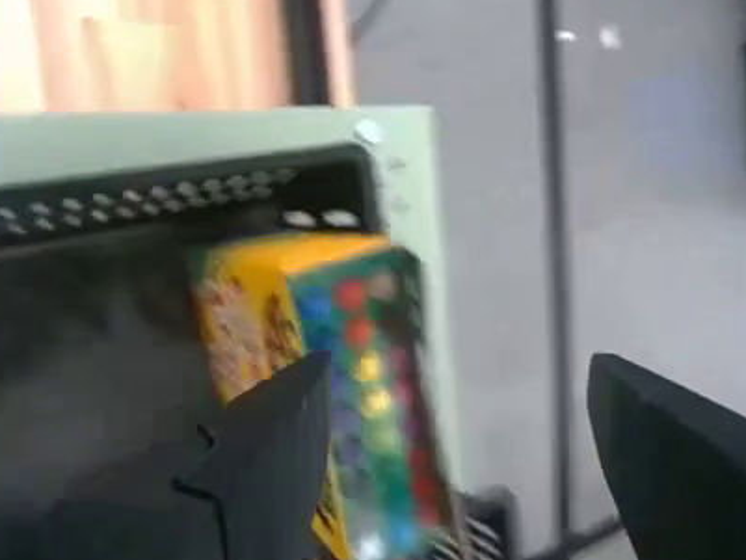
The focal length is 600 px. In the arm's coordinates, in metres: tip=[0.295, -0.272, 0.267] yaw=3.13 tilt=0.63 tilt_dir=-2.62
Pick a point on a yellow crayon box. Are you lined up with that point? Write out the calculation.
Yellow crayon box: pixel (361, 361)
Going straight down, the gripper lands at: (396, 349)
Error right in the image ≈ -0.008 m
Error up in the image ≈ -0.002 m
Image right, in the arm's axes = (cos(yaw), sin(yaw)) = (cos(3.13), sin(3.13)) = (-1.000, 0.012)
Image up, in the arm's axes = (-sin(yaw), cos(yaw)) = (-0.012, -1.000)
Move = error right × image right + error up × image up = -0.008 × (-1.000, 0.012) + (-0.002) × (-0.012, -1.000) = (0.008, 0.002) m
Target = tip + move = (0.295, -0.272) + (0.008, 0.002) = (0.303, -0.270) m
Distance to move = √(0.008² + 0.002²) = 0.008 m
Lined up (within 0.02 m)? 0.008 < 0.02, so yes
